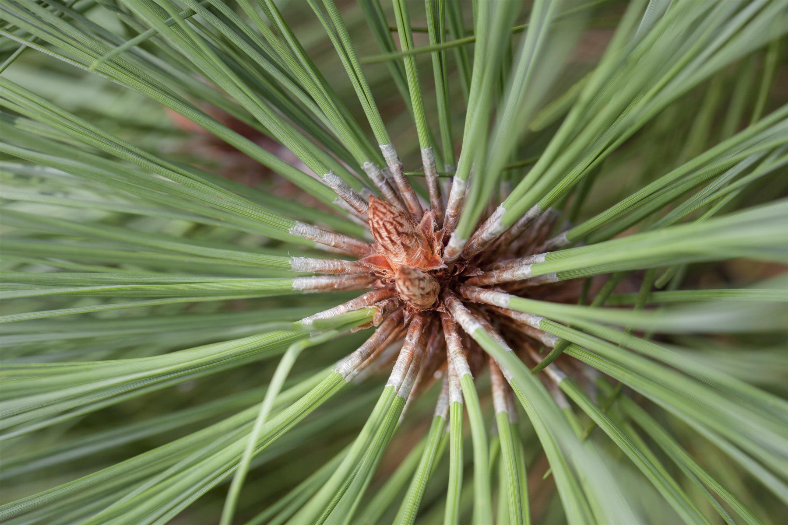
- point (163, 170) depth from viewpoint: 3.6 inches
- lens-to-fascicle sheath at (350, 305) distance: 3.7 inches
- point (186, 79) rearward offset from the brown bud at (397, 235): 0.9 inches
- the fascicle sheath at (350, 305) to the brown bud at (397, 235) dist: 0.5 inches
